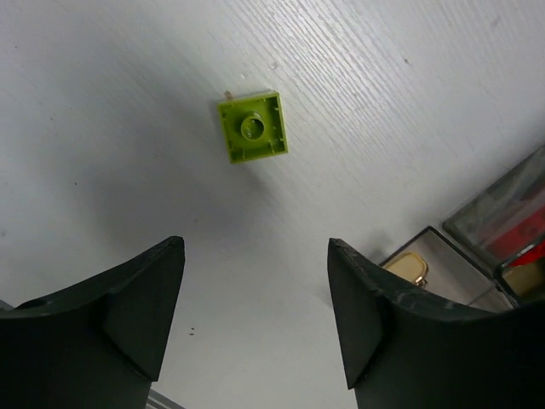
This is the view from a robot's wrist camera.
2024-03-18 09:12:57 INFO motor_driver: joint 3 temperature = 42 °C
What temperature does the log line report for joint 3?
42 °C
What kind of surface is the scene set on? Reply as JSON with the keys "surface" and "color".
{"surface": "flat tabletop with a faint grain", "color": "whitish grey"}
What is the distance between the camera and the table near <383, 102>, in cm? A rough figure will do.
20 cm
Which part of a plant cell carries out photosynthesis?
The chloroplast
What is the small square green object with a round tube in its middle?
It is a toy building brick lying with its hollow underside facing up.
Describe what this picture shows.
A gripper's two dark fingers point toward a small green toy brick on a pale surface, with a clear-sided container partly visible at the right.
